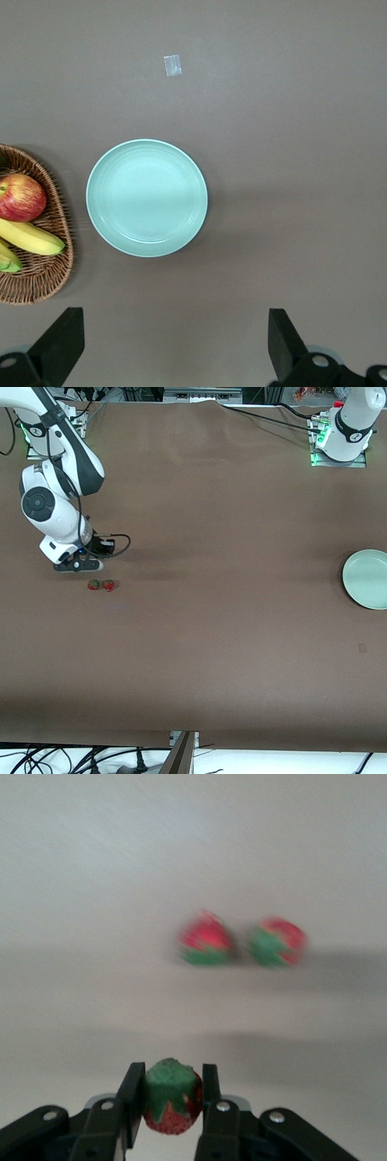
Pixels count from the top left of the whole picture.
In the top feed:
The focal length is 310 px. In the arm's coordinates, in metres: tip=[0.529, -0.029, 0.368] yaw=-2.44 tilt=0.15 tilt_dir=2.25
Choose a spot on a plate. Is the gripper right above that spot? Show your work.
Plate: pixel (147, 197)
Going straight down, the gripper lands at: (191, 182)
Gap right in the picture ≈ -0.075 m
Gap up in the picture ≈ -0.025 m
Picture right, in the arm's axes = (cos(yaw), sin(yaw)) = (cos(-2.44), sin(-2.44)) = (-0.764, -0.645)
Picture up, in the arm's axes = (-sin(yaw), cos(yaw)) = (0.645, -0.764)
Move = gap right * picture right + gap up * picture up = -0.075 * (-0.764, -0.645) + (-0.025) * (0.645, -0.764) = (0.041, 0.067) m
Goal = tip + move = (0.529, -0.029) + (0.041, 0.067) = (0.570, 0.038) m
Length of the move = sqrt(0.041^2 + 0.067^2) = 0.079 m
Lined up (within 0.02 m)? 0.079 >= 0.02, so no
